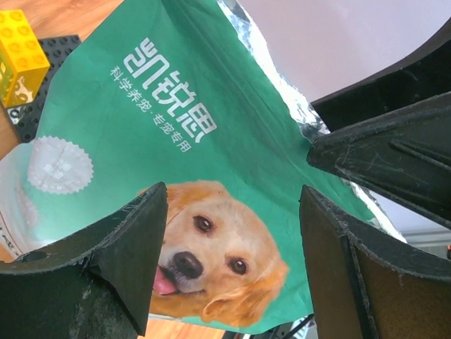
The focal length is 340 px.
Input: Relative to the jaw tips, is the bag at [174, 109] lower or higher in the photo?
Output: higher
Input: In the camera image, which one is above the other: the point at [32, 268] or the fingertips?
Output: the fingertips
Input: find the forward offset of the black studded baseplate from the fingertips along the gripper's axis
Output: about 212 mm
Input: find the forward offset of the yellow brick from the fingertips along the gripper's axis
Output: about 191 mm
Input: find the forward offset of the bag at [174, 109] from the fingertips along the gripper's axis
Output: about 57 mm
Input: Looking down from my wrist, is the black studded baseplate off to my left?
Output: yes
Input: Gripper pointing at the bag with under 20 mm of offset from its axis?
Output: no
